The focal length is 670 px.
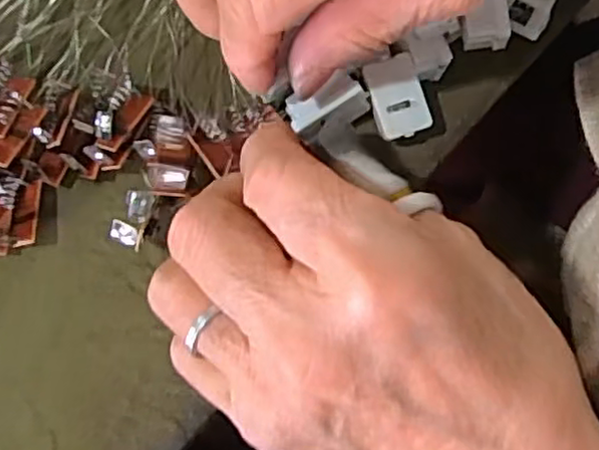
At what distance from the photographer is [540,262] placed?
0.402 m

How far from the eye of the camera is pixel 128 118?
8.53 inches

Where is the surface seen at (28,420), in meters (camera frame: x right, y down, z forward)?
(-0.085, 0.062, 0.217)

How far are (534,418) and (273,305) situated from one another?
67 mm

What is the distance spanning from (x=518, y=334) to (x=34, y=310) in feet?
0.500

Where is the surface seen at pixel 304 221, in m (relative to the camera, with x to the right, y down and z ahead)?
(0.001, -0.001, 0.155)

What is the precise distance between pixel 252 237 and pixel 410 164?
88 millimetres

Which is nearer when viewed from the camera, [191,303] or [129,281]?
[191,303]

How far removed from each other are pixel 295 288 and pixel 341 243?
0.016 meters

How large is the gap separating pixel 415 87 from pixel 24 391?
160 mm

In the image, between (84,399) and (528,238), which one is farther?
(528,238)

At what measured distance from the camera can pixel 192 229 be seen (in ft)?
0.565

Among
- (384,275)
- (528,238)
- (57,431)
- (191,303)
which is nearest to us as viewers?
(384,275)

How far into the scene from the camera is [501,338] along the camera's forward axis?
15.7 centimetres

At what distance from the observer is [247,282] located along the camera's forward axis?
0.526 feet

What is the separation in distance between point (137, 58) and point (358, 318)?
13.9cm

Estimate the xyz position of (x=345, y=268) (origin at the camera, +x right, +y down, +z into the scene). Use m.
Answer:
(0.010, 0.009, 0.145)

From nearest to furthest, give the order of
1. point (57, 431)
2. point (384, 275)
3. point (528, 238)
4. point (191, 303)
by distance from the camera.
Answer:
point (384, 275) → point (191, 303) → point (57, 431) → point (528, 238)

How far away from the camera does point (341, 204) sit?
0.501ft

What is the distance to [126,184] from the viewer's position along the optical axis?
0.764 ft

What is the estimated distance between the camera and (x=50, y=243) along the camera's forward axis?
0.752ft

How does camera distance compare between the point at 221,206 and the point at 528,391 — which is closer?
the point at 528,391

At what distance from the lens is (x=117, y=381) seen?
8.64 inches
